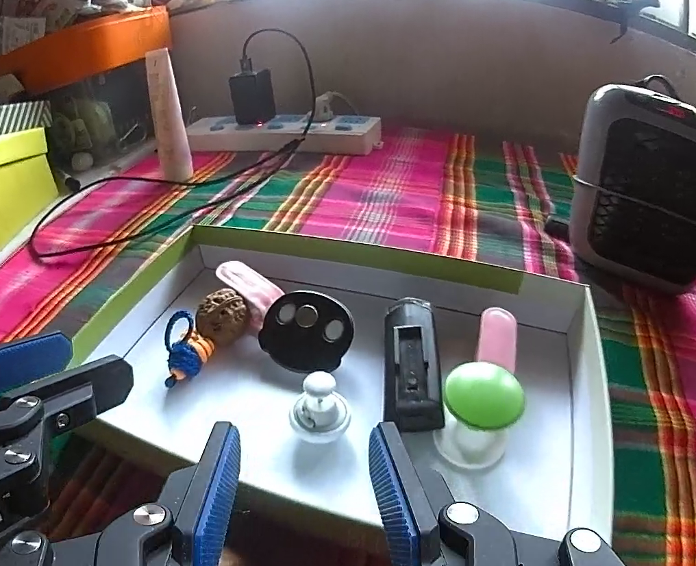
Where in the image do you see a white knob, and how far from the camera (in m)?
(321,410), 0.161 m

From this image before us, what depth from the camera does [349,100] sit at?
22.61 inches

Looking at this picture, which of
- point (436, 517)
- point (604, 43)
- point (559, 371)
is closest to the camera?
point (436, 517)

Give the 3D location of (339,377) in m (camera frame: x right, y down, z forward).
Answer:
(-0.004, 0.045, 0.200)

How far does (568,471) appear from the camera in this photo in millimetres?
152

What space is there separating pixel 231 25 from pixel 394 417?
0.620 metres

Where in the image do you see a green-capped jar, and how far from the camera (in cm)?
(482, 407), 14.8 cm

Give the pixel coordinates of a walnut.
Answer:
(223, 312)

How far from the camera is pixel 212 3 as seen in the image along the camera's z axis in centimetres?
53.0

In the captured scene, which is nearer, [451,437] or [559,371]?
[451,437]

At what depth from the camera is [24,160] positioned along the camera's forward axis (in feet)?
1.229

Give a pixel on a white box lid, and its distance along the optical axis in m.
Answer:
(588,417), 0.154 m

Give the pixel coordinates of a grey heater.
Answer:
(653, 191)

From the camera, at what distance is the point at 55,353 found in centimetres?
14.4

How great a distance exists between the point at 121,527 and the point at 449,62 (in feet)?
1.962

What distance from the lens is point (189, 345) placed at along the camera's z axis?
0.641ft

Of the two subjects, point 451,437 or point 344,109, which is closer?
point 451,437

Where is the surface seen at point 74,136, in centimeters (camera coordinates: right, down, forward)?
(-38.8, -22.7, 49.7)

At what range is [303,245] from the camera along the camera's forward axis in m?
0.244

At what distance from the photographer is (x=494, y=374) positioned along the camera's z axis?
0.523 feet

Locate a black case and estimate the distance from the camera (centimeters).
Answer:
[414,369], 17.8 centimeters

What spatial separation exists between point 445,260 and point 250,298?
0.342 feet

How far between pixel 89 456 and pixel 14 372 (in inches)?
2.44
